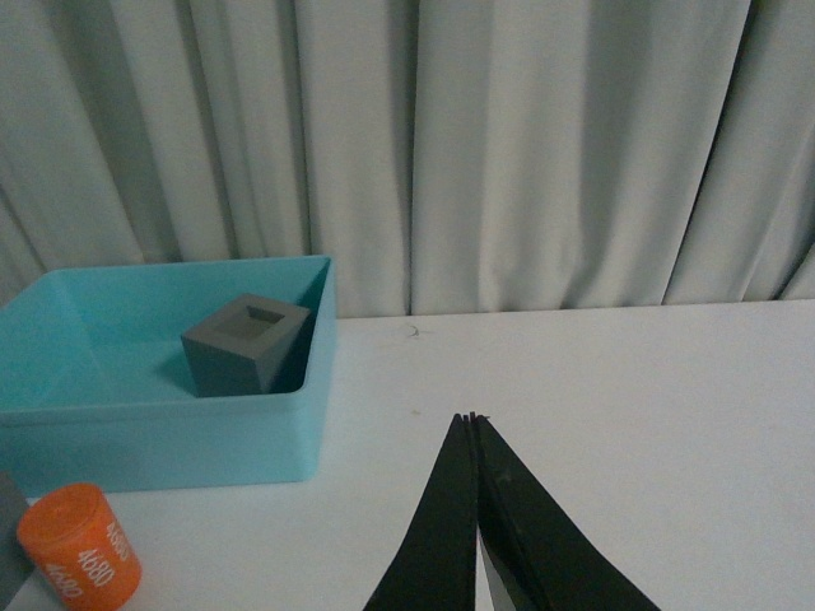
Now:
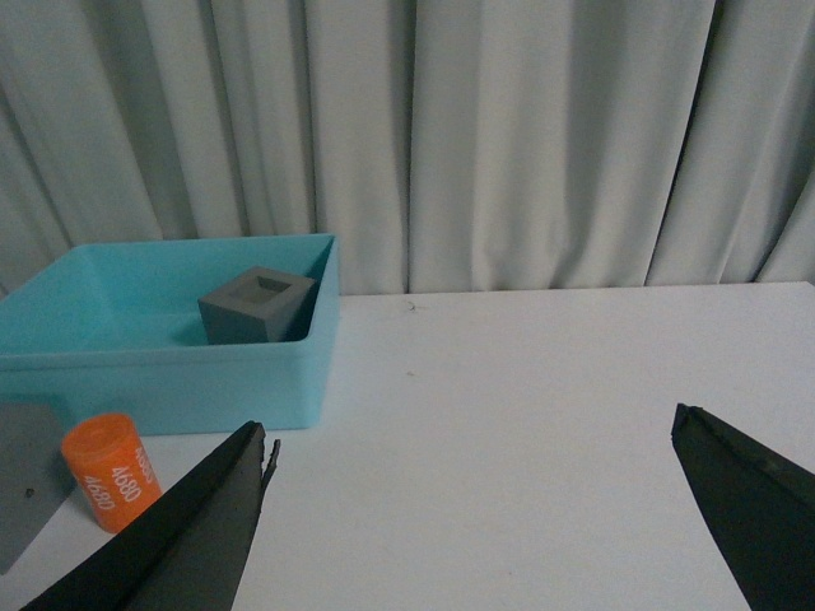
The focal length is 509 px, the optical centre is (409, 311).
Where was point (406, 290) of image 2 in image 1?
[408, 312]
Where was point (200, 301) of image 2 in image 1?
[184, 336]
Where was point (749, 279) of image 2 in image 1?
[773, 296]
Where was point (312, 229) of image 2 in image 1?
[306, 247]
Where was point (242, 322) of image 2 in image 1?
[230, 361]
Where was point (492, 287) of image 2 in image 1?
[499, 307]
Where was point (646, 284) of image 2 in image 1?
[664, 303]
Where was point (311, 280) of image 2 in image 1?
[306, 310]
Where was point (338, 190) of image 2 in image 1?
[333, 208]
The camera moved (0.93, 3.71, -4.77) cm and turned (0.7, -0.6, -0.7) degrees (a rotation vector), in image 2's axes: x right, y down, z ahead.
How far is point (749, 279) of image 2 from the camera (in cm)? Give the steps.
Match in image 1: (773, 296)
Lens distortion: small
Without the rotation = (773, 296) rotated by (-0.7, 0.6, 0.7) degrees = (781, 307)
Parallax in x = 781 − 749 = 32 px
Pixels from centre = 781 − 409 = 372 px
Depth = (focal length × move right − pixels from centre × move ahead) / parallax = (509 × 0.93 − 372 × (-4.77)) / 32 = (473.37 − (-1774.44)) / 32 = 2247.81 / 32 = 70.2 cm
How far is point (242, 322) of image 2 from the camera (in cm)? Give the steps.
Match in image 1: (230, 361)
Lens distortion: small
Without the rotation = (230, 361) rotated by (-0.7, 0.6, 0.7) degrees = (235, 365)
Parallax in y = 365 − 322 = 43 px
Pixels from centre = 365 − 311 = 54 px
Depth = (focal length × move down − pixels from centre × move ahead) / parallax = (509 × 3.71 − 54 × (-4.77)) / 43 = (1888.39 − (-257.58)) / 43 = 2145.97 / 43 = 49.9 cm
